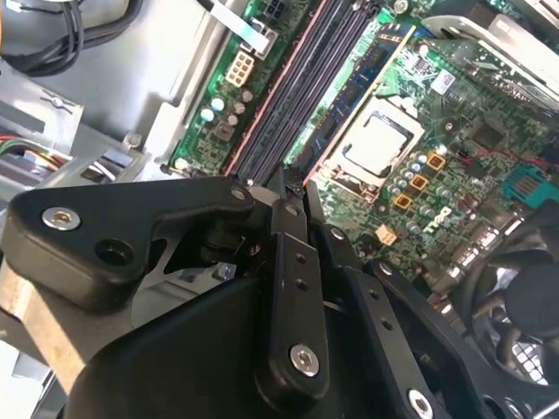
> The square silver processor near (379, 141) — depth?
Around 24.5 cm
> What's the spatial distance between pixel (235, 297) and the green circuit board near (442, 146)?
Around 22.5 cm
> What's the distance to the green circuit board near (442, 146) from the camera position?
Around 25.4 cm
> The square silver processor near (379, 141) to pixel (139, 178), how far?
Around 17.3 cm
> Pixel (356, 142) — depth?
Around 24.6 cm
> Ranking pixel (389, 371) and pixel (139, 178) by distance from the camera, which comes out farther?
Pixel (139, 178)
> What's the depth of pixel (235, 297) in this frame?
Around 8.0 cm
> Let me check the distance from pixel (389, 371) to pixel (324, 140).
Around 11.6 cm
